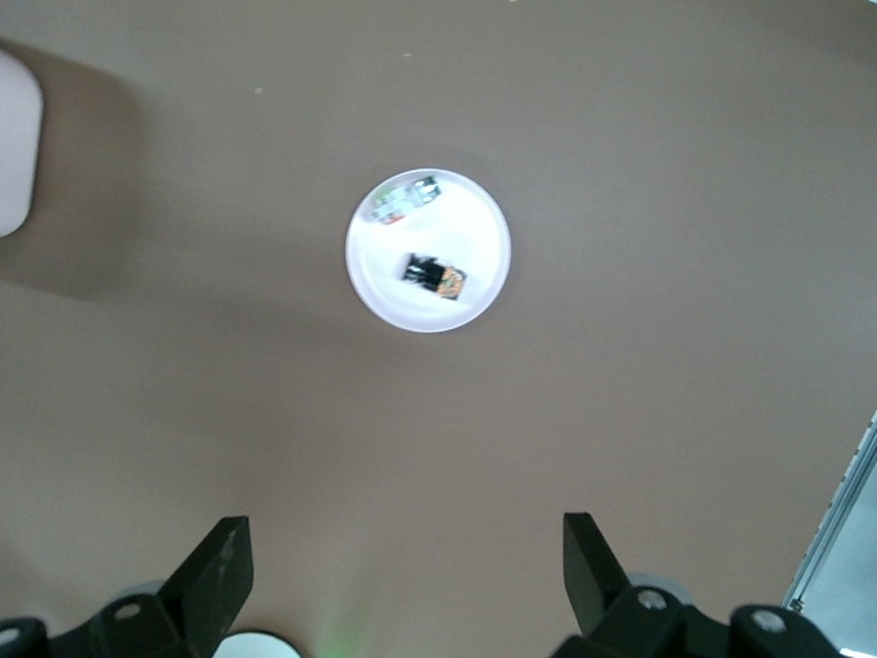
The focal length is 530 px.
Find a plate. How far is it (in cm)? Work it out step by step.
Position in the image: (461, 229)
Endpoints: (346, 250), (510, 250)
Span in pixels = 510 − 346 = 164 px
Physical span ≈ 18.8 cm
Distance from the camera = focal length × physical span / span in pixels = 530 × 18.8 / 164 = 60.8 cm
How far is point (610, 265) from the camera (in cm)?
62.9
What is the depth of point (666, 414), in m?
0.668
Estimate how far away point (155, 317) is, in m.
0.629
